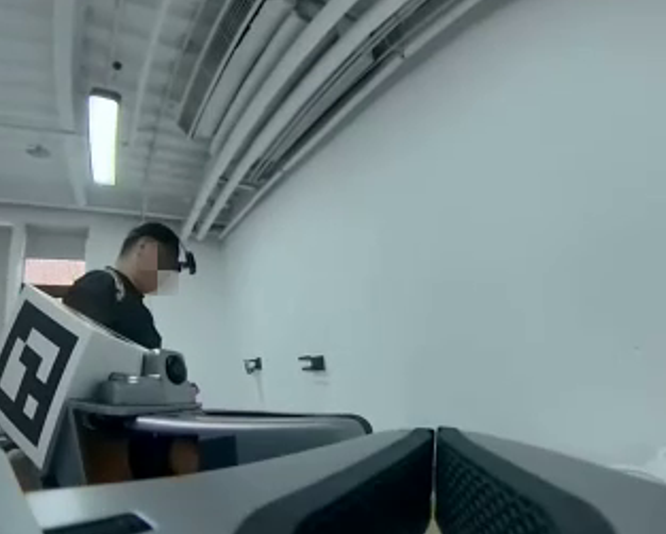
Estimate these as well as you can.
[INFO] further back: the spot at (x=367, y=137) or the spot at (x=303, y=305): the spot at (x=303, y=305)
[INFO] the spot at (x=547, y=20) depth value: 0.9 meters
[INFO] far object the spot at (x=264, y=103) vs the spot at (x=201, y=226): the spot at (x=201, y=226)
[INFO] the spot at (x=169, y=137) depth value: 2.6 meters
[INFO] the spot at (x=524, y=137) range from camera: 0.9 meters
